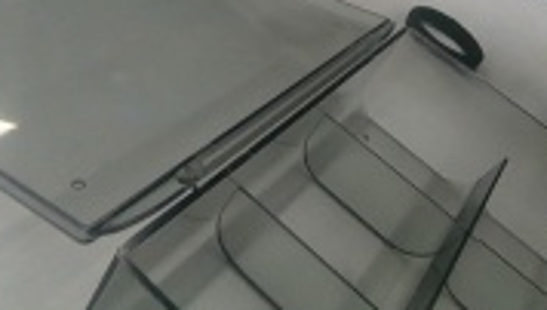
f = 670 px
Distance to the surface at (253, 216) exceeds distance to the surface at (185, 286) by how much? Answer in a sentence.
Subtracting the depth of the surface at (185, 286) from that of the surface at (253, 216) gives 32 mm.
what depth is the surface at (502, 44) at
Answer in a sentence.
In camera coordinates, the surface at (502, 44) has a depth of 429 mm.
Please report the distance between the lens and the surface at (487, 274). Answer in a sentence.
The surface at (487, 274) sits 260 mm from the camera.
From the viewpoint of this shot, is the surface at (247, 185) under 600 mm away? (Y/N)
Y
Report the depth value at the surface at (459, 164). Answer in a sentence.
In this image, the depth of the surface at (459, 164) is roughly 306 mm.
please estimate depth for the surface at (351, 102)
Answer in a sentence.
From where the picture was taken, the surface at (351, 102) is about 299 mm away.
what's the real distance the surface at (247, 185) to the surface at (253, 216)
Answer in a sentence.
Measured point to point, the surface at (247, 185) and the surface at (253, 216) are 13 mm apart.
